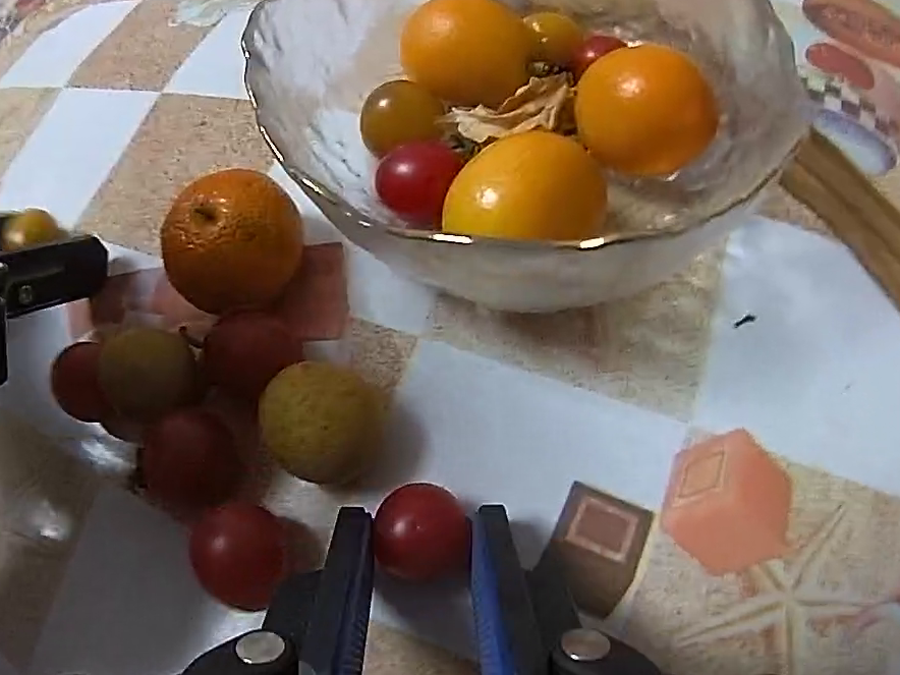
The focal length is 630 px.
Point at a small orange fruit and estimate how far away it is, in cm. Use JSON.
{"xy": [231, 233], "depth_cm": 13.7}
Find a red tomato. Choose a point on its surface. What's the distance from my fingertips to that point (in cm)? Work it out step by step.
Where the fingertips would meet: at (423, 542), depth ~ 12.9 cm
Red tomato: at (424, 531), depth ~ 11.7 cm
Ahead = object depth - fingertip depth = 11.7 - 12.9 = -1.2 cm
Right of the fingertips ~ 0.0 cm
Down from the fingertips ~ -0.6 cm
Total distance = sqrt(ahead**2 + right**2 + down**2) = sqrt((-1.2)**2 + 0.0**2 + (-0.6)**2) = 1.3 cm
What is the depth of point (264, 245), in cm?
14.0
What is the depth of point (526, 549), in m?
0.13
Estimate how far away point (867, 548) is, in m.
0.11
